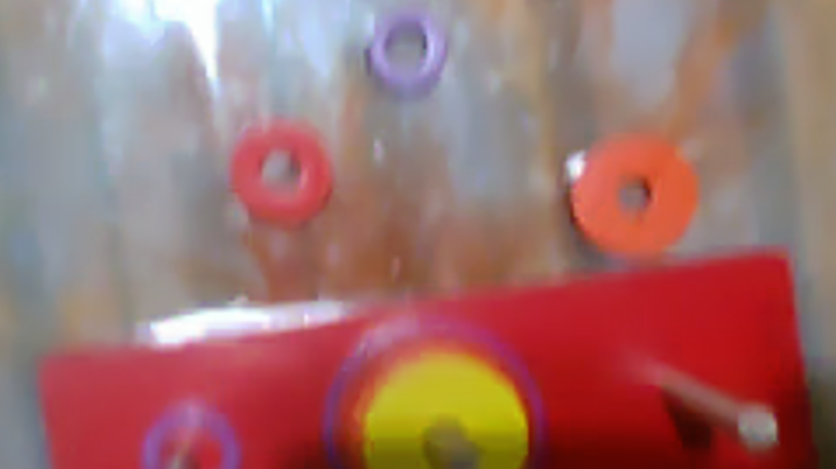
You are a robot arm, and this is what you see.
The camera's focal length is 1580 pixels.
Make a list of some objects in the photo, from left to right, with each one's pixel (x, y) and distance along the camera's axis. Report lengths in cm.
- red ring: [292, 204], 37.7 cm
- orange ring: [599, 215], 37.8 cm

